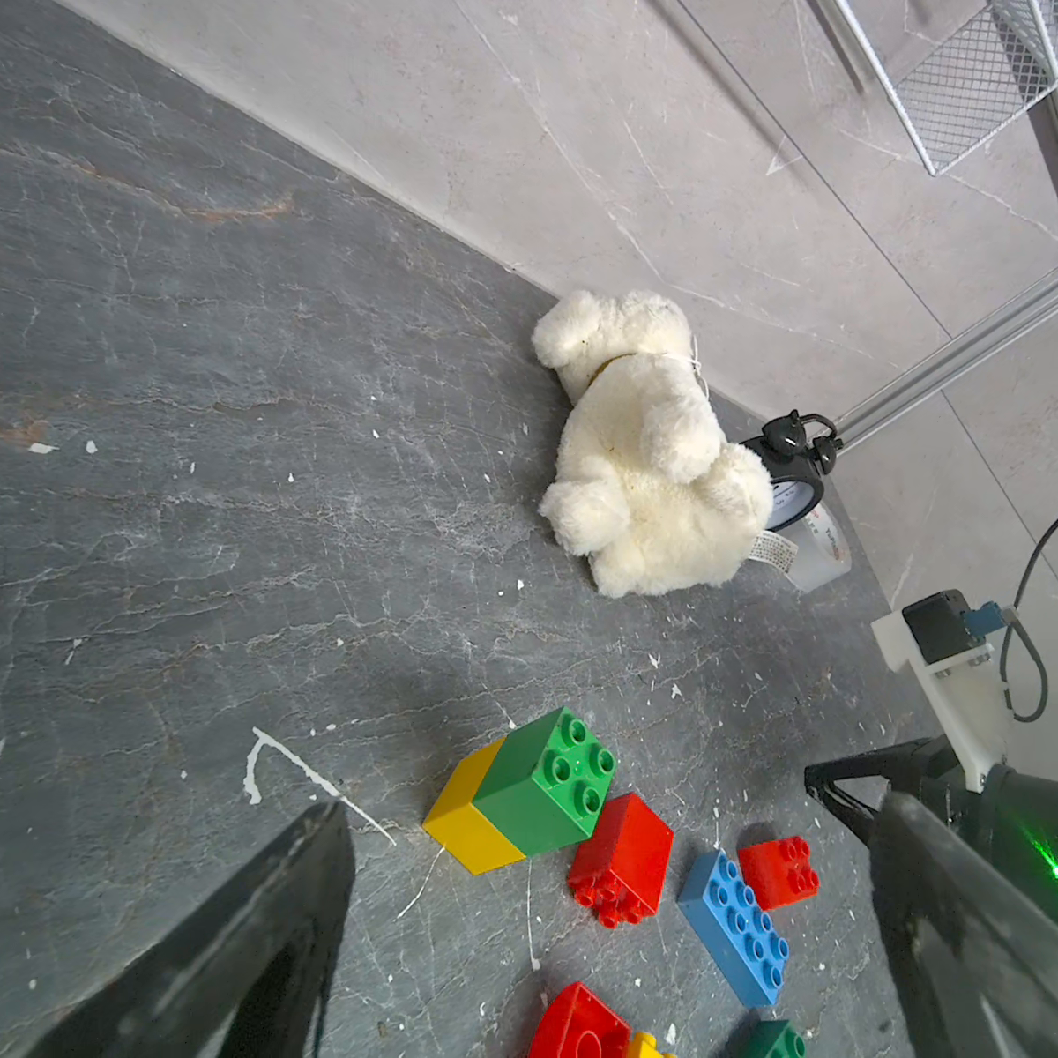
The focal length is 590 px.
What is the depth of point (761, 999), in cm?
31.1
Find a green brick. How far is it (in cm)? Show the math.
Pixel: (539, 799)
Edge pixels: (503, 833), (594, 739)
Size in pixels = sqrt((594 - 503)^2 + (833 - 739)^2) = 131 px
Actual size: about 4.8 cm
Depth = focal length * actual size / size in pixels = 590 * 4.8 / 131 = 21.6 cm
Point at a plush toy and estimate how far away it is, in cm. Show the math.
Pixel: (656, 501)
Edge pixels: (555, 306), (701, 583)
Size in pixels = sqrt((701 - 555)^2 + (583 - 306)^2) = 313 px
Actual size: about 22.1 cm
Depth = focal length * actual size / size in pixels = 590 * 22.1 / 313 = 41.7 cm
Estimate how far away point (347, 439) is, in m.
0.320
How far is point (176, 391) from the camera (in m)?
0.269
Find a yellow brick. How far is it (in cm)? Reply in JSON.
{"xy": [457, 824], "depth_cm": 24.0}
